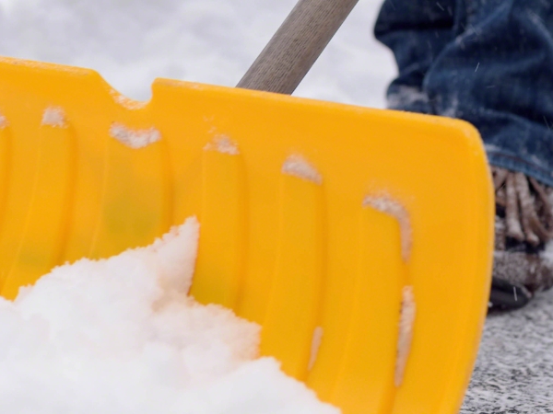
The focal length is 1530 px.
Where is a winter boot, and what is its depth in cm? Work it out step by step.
Pixel: (523, 237)
Endpoints: (516, 308), (528, 178)
Size in the image = sqrt((528 - 516)^2 + (308 - 178)^2) = 131 px
Actual size: about 12.5 cm
Depth = focal length * actual size / size in the image = 1530 * 12.5 / 131 = 146.0 cm
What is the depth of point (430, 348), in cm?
100.9
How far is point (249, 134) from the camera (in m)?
1.087
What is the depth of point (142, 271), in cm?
113.1
